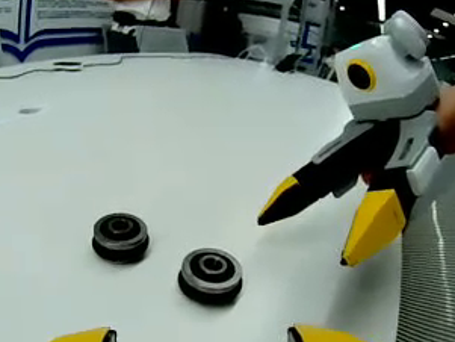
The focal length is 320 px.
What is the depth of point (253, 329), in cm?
18.9
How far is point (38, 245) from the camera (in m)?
0.23
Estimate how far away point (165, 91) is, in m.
0.75
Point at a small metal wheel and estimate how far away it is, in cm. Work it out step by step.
Pixel: (210, 276)
Endpoints: (179, 276), (242, 276)
Span in the image = 242 - 179 = 63 px
True span ~ 4.3 cm
Depth = focal length * true span / span in the image = 320 * 4.3 / 63 = 21.8 cm
